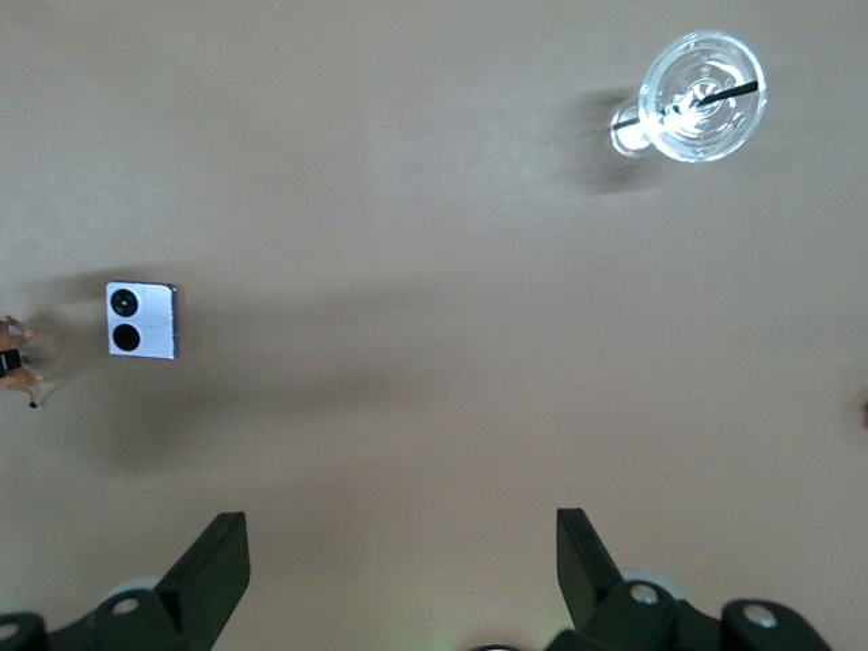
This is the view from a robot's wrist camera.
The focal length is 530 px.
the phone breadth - 3 in.
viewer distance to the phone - 23 in.
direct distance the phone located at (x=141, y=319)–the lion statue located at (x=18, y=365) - 6 in.
